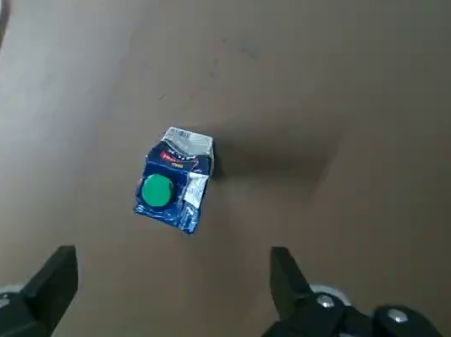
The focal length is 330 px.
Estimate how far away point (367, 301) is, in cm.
54.1
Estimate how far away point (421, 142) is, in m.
0.502
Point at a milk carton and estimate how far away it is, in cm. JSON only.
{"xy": [175, 182], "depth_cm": 34.3}
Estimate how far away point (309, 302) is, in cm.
9.8
